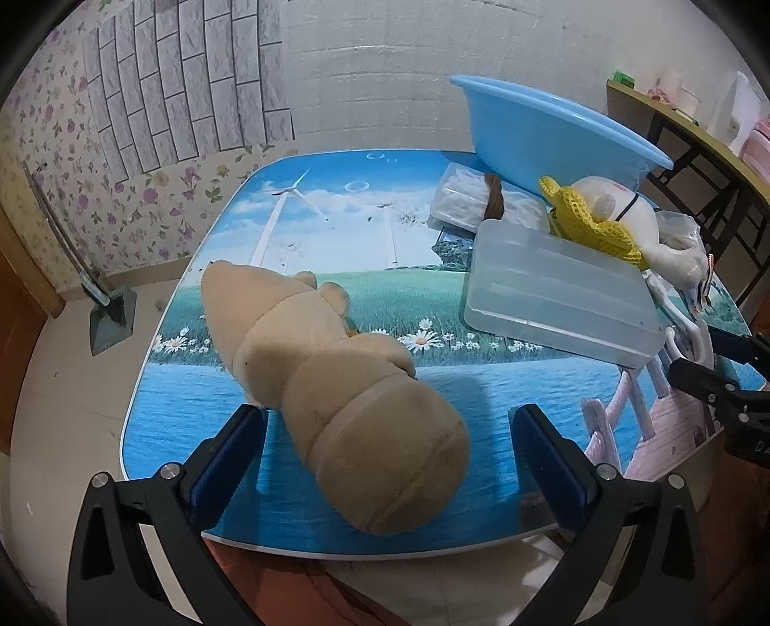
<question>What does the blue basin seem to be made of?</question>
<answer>Plastic</answer>
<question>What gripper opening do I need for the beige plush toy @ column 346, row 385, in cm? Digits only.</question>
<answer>4.4</answer>
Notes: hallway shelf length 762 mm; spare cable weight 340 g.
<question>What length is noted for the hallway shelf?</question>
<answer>762 mm</answer>
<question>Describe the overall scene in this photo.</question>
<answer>A black gripper reaches toward a tan stuffed toy lying on a table printed with a landscape of sky, grass and water. Behind it are clear plastic boxes, a blue basin and a white toy with something yellow around it. The room has a floral wall with a patch of grey brick pattern, and a long-handled dustpan stands on the floor to the left.</answer>
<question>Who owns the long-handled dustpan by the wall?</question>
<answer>The photo can't tell us that.</answer>
